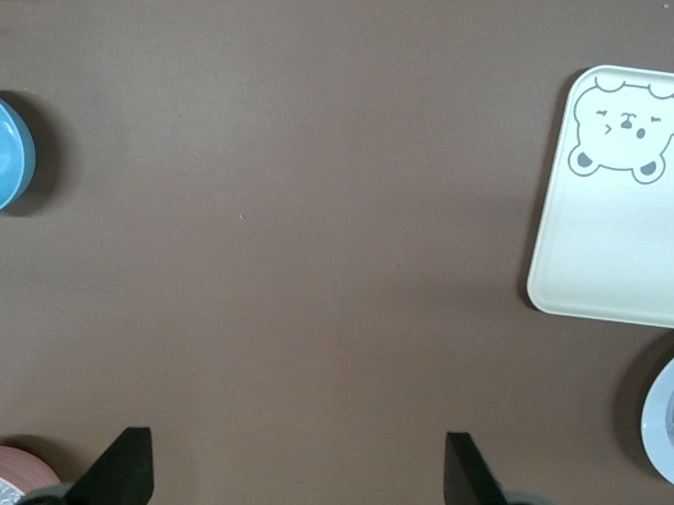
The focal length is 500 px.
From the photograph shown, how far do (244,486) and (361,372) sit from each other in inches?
8.60

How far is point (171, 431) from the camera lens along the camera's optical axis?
607 millimetres

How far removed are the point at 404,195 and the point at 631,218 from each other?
0.819 ft

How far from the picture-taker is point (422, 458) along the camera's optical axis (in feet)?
2.003

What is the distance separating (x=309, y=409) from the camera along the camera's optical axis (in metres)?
0.599

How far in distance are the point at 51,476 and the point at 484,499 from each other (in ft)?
2.127

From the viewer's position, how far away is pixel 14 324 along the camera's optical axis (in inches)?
22.94

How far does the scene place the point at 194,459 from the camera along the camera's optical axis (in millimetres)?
615

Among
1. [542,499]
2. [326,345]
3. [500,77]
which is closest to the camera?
[500,77]

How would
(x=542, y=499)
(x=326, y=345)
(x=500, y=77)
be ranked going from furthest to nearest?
(x=542, y=499), (x=326, y=345), (x=500, y=77)

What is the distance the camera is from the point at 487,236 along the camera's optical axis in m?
0.555

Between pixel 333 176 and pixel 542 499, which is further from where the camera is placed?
pixel 542 499

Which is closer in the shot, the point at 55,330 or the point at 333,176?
the point at 333,176

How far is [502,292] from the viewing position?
1.861 feet

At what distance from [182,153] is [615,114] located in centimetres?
46.1

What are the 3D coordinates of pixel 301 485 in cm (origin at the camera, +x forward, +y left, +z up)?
(62.0, 4.5, -29.7)

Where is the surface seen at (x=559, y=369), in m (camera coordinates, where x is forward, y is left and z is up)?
(0.585, -0.264, -0.139)

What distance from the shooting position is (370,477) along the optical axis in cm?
61.7

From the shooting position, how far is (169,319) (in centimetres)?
57.9

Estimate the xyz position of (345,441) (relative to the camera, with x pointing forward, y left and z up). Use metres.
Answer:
(0.607, -0.010, -0.235)

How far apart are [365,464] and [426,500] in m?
0.093

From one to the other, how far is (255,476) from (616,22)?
2.147ft
